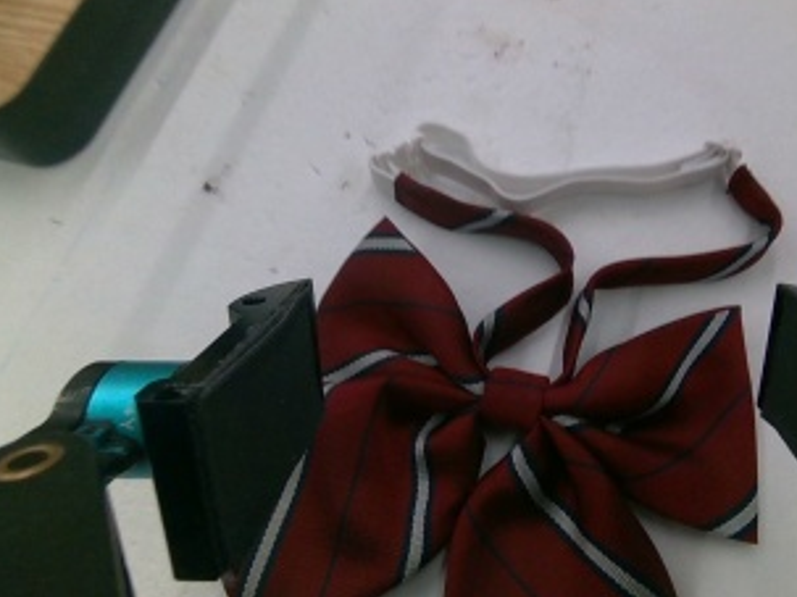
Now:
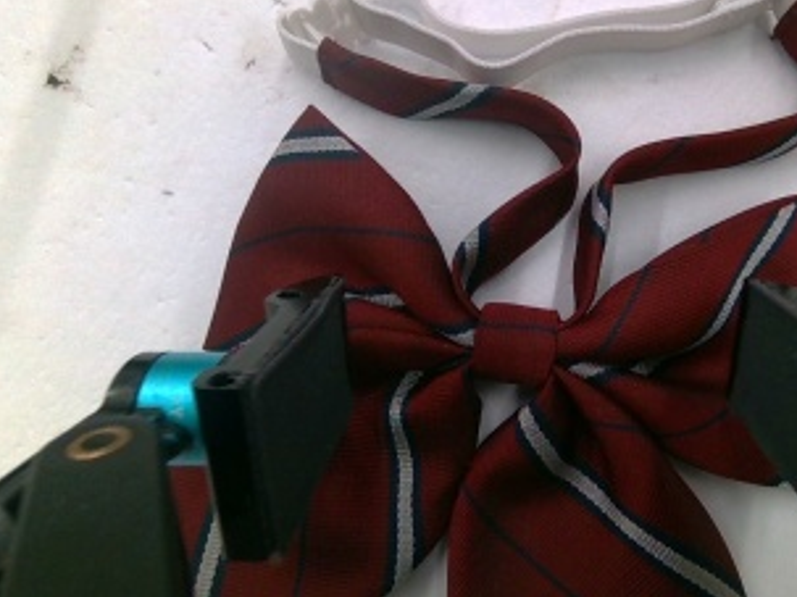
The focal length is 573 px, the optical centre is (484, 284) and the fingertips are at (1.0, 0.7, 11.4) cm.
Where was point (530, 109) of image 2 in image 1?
[540, 230]
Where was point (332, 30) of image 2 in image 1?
[406, 167]
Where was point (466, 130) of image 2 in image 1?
[495, 242]
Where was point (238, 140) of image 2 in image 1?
[329, 237]
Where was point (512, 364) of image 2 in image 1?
[509, 411]
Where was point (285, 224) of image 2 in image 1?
[356, 298]
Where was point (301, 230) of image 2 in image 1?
[367, 302]
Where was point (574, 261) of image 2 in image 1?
[565, 342]
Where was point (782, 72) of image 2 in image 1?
[733, 216]
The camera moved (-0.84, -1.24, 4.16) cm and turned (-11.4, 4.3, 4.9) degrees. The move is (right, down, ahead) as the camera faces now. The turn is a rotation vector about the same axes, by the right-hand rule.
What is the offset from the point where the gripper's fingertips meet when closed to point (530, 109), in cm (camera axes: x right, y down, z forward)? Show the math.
Match in image 1: (540, 230)
Lens distortion: small
With the camera's turn undone = (540, 230) rotated by (11.4, -4.3, -4.9) degrees = (488, 109)
Parallax in x = 488 - 530 = -42 px
Pixels from centre = 488 - 484 = 4 px
Depth = (focal length * move right - pixels from centre * move ahead) / parallax = (573 * (-0.84) - 4 * 4.16) / (-42) = (-481.32 - 16.64) / (-42) = -497.96 / (-42) = 11.9 cm
Right of the camera = (x - centre x) * depth / focal length = (530 - 484) * 11.9 / 573 = 1.0 cm
Down from the camera = (y - centre y) * depth / focal length = (109 - 284) * 11.9 / 573 = -3.6 cm
From the fingertips = (right, down, depth) - fingertips = (1.0, -3.6, 11.9) - (1.0, 0.7, 11.4) = (0.0, -4.3, 0.5) cm
Is that point where the fingertips would close? no
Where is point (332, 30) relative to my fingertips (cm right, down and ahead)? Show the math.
Match in image 1: (406, 167)
Lens distortion: small
With the camera's turn undone = (406, 167) rotated by (11.4, -4.3, -4.9) degrees = (340, 49)
Parallax in y = 49 - 30 = 19 px
Pixels from centre = 49 - 284 = -235 px
Depth = (focal length * move down - pixels from centre * move ahead) / parallax = (573 * (-1.24) - (-235) * 4.16) / 19 = (-710.52 - (-977.6)) / 19 = 267.08 / 19 = 14.1 cm
Right of the camera = (x - centre x) * depth / focal length = (332 - 484) * 14.1 / 573 = -3.7 cm
Down from the camera = (y - centre y) * depth / focal length = (30 - 284) * 14.1 / 573 = -6.3 cm
From the fingertips = (right, down, depth) - fingertips = (-3.7, -6.3, 14.1) - (1.0, 0.7, 11.4) = (-4.7, -7.0, 2.7) cm
Is that point where the fingertips would close? no
